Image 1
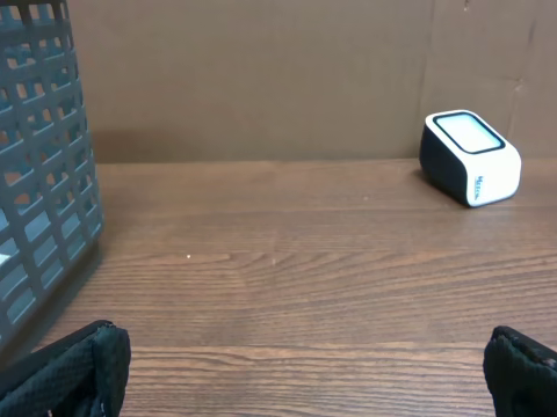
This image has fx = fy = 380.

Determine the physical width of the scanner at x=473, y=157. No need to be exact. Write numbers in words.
fourteen centimetres
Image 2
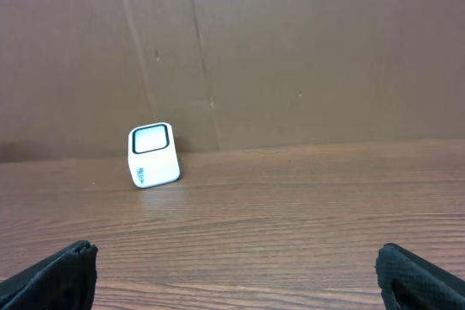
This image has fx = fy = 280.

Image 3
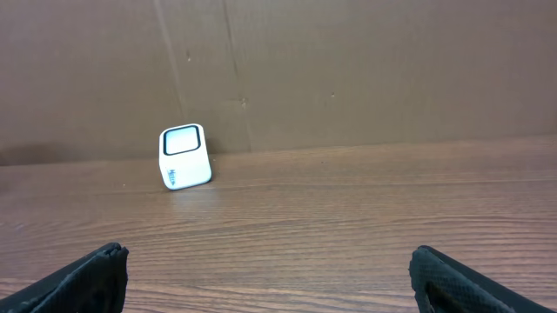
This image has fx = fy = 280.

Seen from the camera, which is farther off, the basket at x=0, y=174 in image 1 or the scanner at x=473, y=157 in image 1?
the scanner
